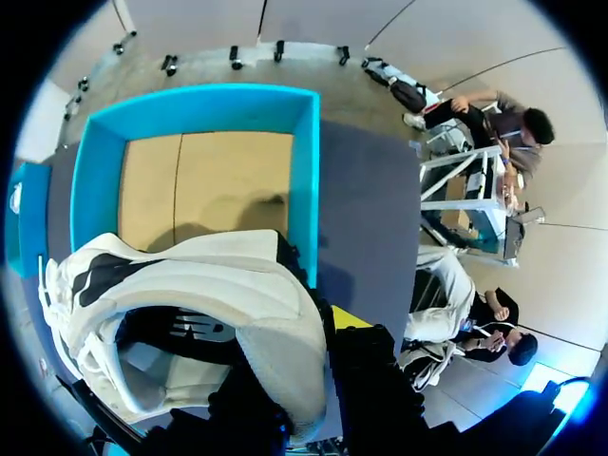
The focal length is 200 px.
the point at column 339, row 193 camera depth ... 386 mm
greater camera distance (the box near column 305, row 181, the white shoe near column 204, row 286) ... the box
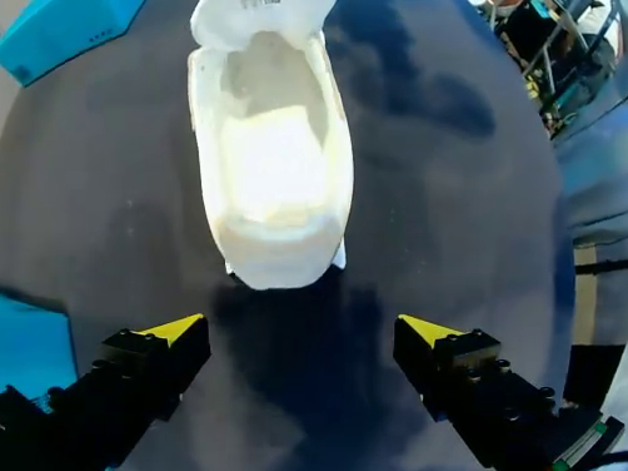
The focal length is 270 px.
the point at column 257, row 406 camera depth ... 191 mm
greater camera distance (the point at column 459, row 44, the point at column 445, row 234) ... the point at column 459, row 44
